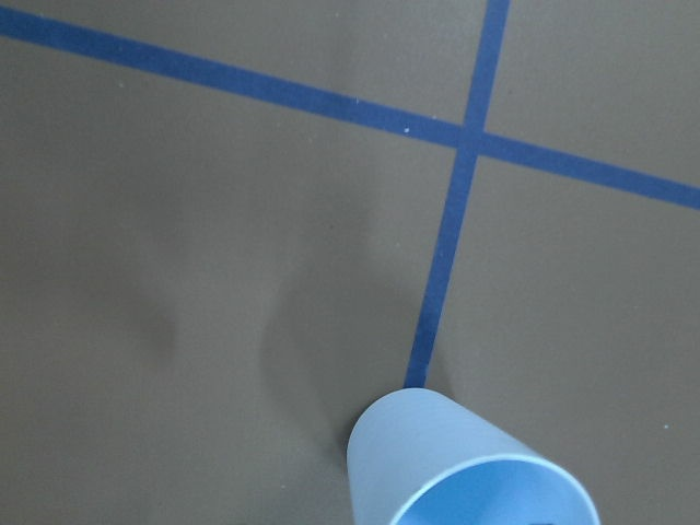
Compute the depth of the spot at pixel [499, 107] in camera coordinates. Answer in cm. about 23.6 cm
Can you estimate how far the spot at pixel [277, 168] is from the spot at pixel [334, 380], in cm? about 10.0 cm
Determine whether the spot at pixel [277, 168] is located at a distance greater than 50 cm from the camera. no
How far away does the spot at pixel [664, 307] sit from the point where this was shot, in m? about 0.267 m
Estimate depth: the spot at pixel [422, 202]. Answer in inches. about 9.2 in
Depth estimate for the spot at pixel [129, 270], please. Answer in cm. about 21.3 cm
